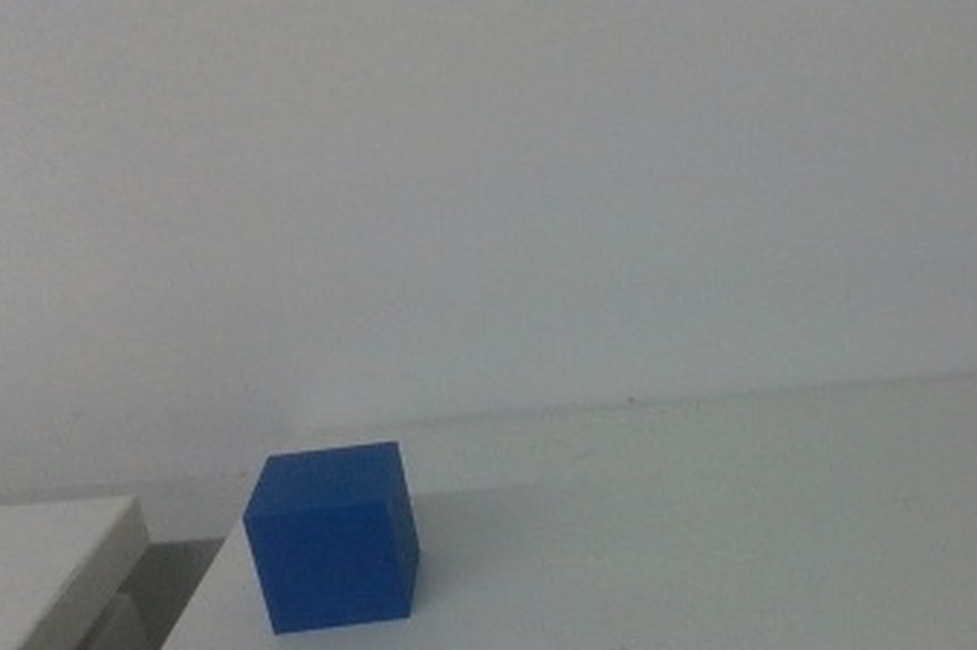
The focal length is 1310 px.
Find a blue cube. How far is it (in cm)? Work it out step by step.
Pixel: (328, 521)
Edges: (320, 452), (343, 624)
Apparent size = √((343 - 320)² + (624 - 452)²) = 174 px
Physical size ≈ 6.7 cm
Distance = focal length × physical size / apparent size = 1310 × 6.7 / 174 = 50.4 cm
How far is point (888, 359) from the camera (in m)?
0.633
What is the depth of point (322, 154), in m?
0.585
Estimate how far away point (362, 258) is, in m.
0.608
